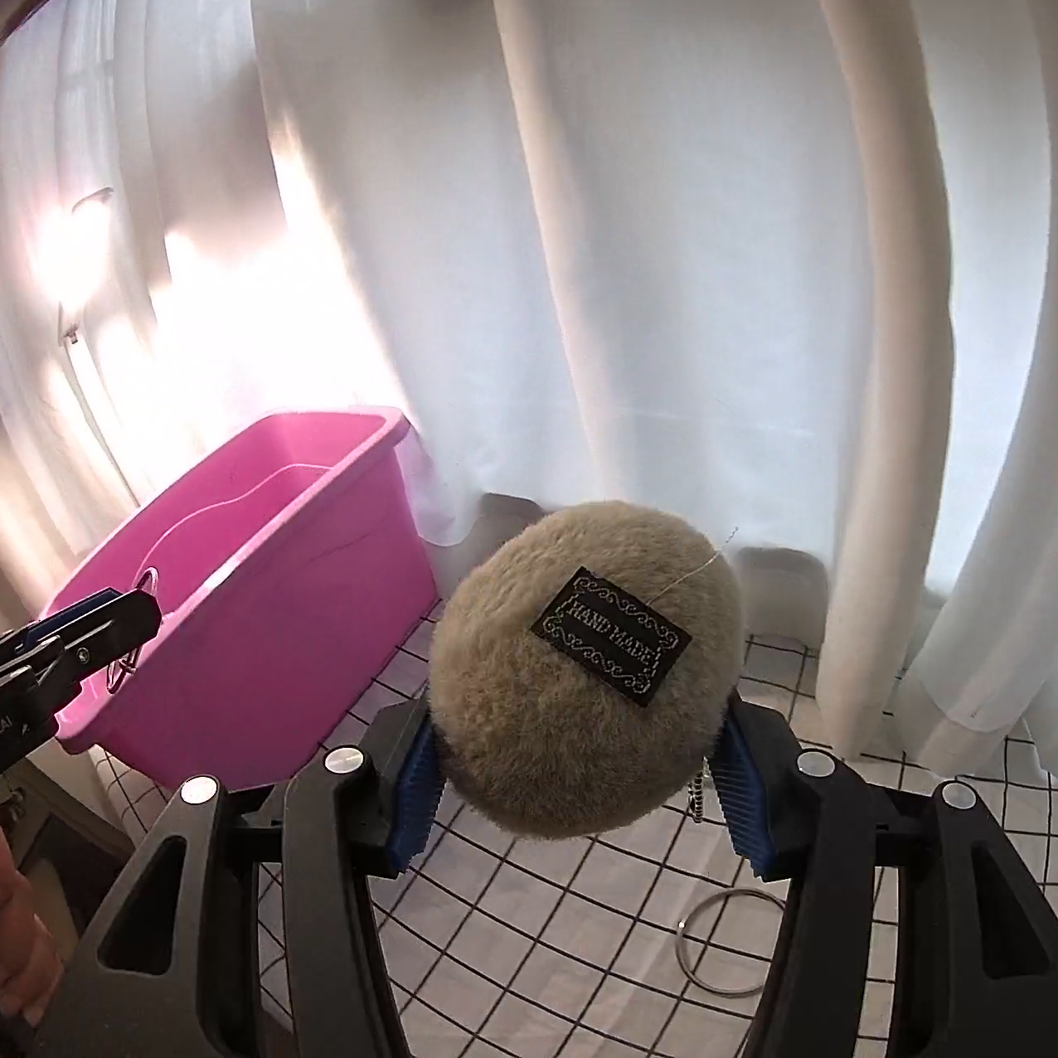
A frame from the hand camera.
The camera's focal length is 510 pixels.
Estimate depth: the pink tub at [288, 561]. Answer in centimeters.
30.0
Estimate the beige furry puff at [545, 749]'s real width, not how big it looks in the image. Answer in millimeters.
60
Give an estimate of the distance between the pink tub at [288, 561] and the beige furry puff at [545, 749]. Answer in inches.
11.4
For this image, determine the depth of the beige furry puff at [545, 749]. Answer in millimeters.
82
